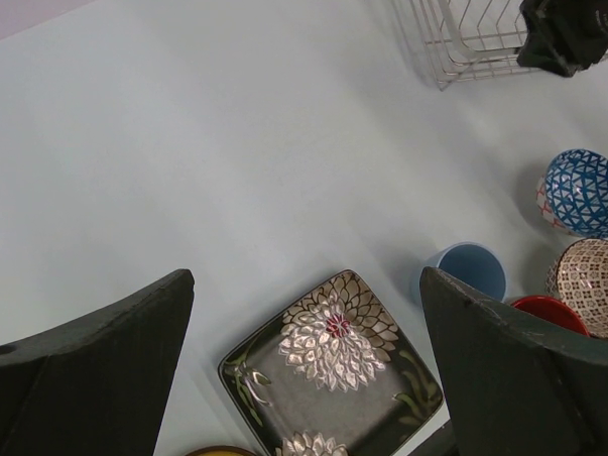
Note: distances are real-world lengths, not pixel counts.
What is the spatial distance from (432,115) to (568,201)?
0.21 meters

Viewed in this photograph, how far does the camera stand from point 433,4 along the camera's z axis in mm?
591

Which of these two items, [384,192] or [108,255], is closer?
[108,255]

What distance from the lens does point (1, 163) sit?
1.529 feet

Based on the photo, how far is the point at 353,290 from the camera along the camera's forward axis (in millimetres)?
458

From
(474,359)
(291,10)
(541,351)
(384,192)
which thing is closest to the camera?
(541,351)

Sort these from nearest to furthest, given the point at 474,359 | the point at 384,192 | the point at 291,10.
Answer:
the point at 474,359, the point at 384,192, the point at 291,10

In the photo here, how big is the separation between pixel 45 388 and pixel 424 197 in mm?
496

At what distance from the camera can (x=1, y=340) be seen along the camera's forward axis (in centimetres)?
42.4

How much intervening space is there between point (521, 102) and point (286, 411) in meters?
0.53

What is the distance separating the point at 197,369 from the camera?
439 millimetres

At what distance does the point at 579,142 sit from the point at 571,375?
0.63m

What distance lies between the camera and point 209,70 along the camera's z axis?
1.718ft

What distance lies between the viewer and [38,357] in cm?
7.1

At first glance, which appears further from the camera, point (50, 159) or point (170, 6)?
point (170, 6)

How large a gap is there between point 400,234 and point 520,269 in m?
0.17

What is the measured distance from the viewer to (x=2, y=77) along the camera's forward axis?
0.49 m

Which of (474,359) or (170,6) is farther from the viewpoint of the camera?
(170,6)

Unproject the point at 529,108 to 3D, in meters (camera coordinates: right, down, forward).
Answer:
(0.329, -0.174, 0.565)

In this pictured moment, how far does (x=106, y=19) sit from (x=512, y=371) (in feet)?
2.03

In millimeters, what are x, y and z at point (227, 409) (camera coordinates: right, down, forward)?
(-85, 200, 433)

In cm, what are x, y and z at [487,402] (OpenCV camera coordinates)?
(4.4, 4.2, 9.3)

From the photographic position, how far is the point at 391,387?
446 mm
